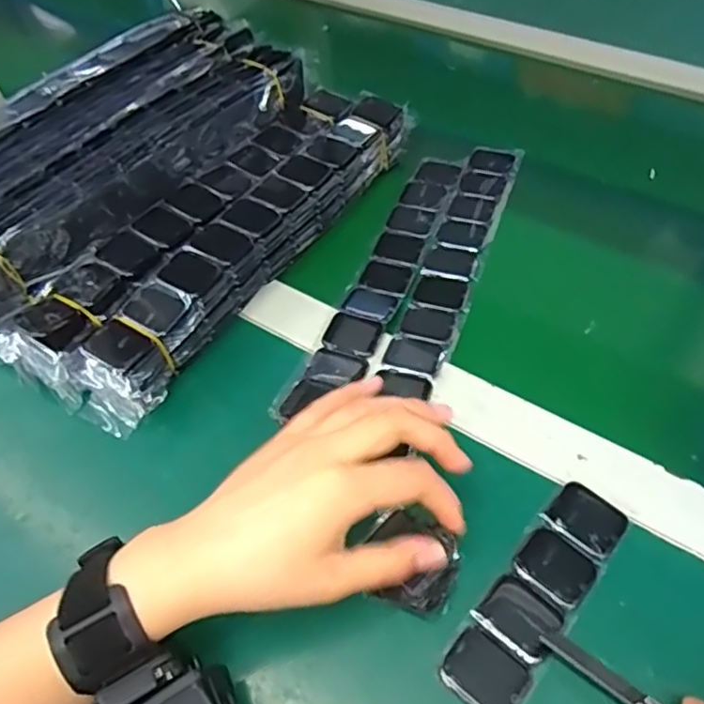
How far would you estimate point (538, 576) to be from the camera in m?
0.334

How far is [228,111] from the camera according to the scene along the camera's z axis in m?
0.500

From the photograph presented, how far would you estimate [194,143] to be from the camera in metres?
0.484

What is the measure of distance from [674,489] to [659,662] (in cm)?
9.4

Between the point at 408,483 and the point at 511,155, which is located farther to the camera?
the point at 511,155

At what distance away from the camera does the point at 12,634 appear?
290 mm

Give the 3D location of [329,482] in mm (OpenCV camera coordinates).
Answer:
(-10, 59, 287)

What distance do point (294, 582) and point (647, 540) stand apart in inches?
7.66

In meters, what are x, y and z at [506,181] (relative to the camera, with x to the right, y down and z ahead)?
(0.135, -0.149, 0.539)

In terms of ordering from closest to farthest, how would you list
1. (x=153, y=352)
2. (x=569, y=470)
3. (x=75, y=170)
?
1. (x=569, y=470)
2. (x=153, y=352)
3. (x=75, y=170)

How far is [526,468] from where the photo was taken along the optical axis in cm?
37.2

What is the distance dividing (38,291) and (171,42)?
27.6 cm

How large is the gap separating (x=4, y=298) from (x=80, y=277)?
0.047 m

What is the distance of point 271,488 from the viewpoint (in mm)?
294

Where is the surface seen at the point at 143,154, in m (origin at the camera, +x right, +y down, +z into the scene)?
(-0.150, -0.144, 0.460)

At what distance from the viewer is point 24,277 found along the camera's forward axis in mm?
431

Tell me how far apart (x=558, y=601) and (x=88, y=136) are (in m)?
0.450

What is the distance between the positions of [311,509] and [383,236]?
28.5 centimetres

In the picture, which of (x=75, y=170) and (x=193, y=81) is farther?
(x=193, y=81)

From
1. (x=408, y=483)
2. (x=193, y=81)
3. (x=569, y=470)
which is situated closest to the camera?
(x=408, y=483)

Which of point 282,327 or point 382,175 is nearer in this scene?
point 282,327

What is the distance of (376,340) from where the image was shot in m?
0.438

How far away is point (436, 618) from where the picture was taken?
32.5 cm
